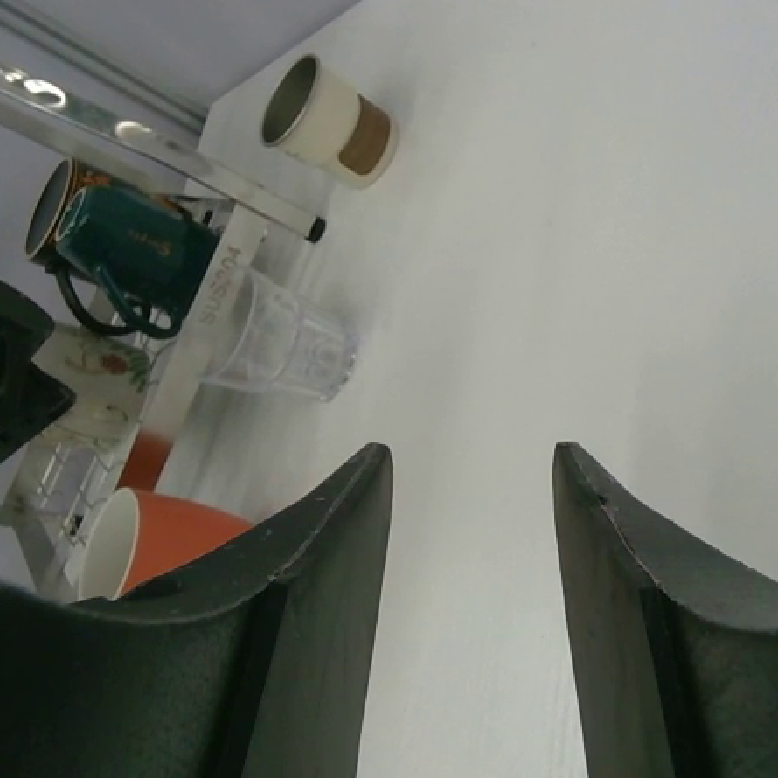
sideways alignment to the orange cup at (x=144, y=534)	left by 204 mm
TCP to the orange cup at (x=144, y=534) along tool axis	107 mm
